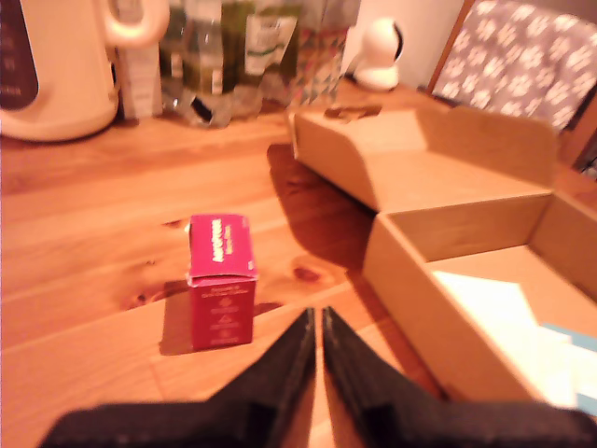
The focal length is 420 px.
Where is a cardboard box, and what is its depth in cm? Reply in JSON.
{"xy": [457, 181], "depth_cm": 47.2}
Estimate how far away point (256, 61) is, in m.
0.63
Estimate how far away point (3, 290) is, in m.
0.34
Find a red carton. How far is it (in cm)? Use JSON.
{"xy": [222, 274], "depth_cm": 28.2}
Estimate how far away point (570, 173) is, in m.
0.66
